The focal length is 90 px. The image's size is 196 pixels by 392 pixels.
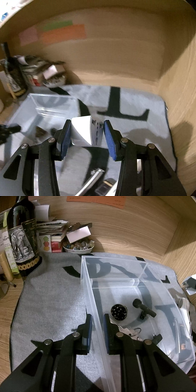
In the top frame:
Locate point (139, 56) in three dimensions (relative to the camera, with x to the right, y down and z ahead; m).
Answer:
(0.164, -0.157, 0.311)

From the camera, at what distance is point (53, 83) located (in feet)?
1.13

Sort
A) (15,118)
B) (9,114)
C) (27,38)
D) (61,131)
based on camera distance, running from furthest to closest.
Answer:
(27,38), (9,114), (15,118), (61,131)

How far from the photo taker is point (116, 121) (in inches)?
10.11

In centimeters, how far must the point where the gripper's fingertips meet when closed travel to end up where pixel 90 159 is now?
11.0

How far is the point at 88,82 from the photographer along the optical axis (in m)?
0.43

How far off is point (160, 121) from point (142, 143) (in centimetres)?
10.4

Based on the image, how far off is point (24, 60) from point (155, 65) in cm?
53.0

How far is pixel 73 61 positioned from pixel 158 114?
39.4 centimetres

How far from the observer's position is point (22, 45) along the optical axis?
0.32 m

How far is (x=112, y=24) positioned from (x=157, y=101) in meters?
0.31

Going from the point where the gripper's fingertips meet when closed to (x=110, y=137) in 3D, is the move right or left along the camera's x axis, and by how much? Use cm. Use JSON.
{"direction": "right", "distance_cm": 2.7}

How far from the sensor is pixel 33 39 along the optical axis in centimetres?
30.5

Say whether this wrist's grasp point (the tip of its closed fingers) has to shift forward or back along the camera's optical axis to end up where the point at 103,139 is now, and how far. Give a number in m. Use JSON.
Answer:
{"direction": "forward", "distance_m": 0.088}

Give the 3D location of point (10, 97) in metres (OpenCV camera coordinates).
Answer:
(-0.492, -0.008, 0.353)

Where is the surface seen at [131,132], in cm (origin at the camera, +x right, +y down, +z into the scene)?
(9.2, 9.2, 22.9)

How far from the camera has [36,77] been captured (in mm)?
323

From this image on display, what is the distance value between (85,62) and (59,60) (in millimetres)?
126

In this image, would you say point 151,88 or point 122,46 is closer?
point 122,46

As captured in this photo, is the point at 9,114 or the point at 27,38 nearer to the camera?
the point at 9,114

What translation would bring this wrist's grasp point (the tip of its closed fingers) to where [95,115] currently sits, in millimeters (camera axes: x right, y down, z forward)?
(8, 13, 148)

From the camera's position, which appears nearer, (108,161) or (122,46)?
(108,161)

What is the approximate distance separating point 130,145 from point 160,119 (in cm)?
25.2

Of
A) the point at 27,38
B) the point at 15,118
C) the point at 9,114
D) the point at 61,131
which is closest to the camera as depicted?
the point at 61,131

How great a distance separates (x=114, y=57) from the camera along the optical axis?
33.7cm

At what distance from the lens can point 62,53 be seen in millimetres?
354

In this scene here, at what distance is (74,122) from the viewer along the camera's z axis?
106 mm
